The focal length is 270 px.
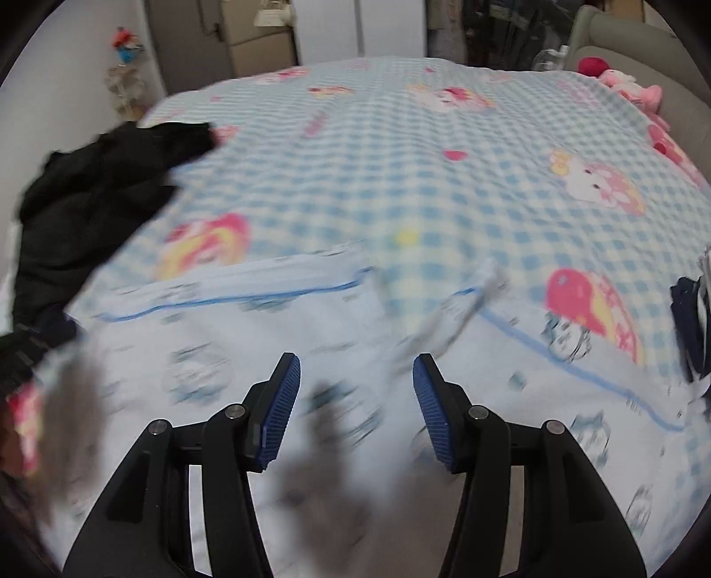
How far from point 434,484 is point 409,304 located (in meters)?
0.108

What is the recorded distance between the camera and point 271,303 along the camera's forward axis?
17.8 cm

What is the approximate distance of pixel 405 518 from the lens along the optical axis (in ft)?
0.311

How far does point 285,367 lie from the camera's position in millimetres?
103

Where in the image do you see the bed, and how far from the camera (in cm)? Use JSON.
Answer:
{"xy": [400, 146], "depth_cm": 30.6}

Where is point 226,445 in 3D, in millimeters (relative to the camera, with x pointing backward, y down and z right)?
(-60, 43, -35)

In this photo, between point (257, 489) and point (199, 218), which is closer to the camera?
point (257, 489)

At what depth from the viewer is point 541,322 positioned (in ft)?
0.494

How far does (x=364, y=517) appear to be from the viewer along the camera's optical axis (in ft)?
0.320

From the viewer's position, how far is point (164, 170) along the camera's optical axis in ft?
0.856

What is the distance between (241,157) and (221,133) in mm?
177

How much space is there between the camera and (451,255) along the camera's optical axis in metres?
0.188

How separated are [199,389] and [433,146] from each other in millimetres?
353

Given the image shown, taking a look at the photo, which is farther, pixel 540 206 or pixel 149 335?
pixel 540 206

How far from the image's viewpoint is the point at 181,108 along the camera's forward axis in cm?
65.3

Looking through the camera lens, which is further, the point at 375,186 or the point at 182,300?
the point at 375,186

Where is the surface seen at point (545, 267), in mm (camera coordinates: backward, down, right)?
(-176, -17, 150)

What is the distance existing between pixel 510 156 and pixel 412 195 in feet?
0.617
